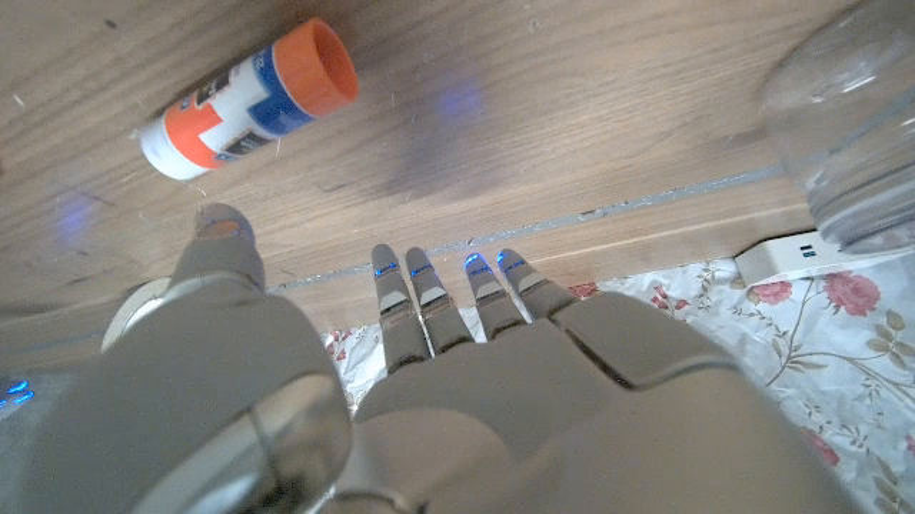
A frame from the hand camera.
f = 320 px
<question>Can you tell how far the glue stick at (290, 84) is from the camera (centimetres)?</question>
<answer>11.3 centimetres.</answer>
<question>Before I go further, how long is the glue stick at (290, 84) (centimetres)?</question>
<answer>9.8 centimetres.</answer>
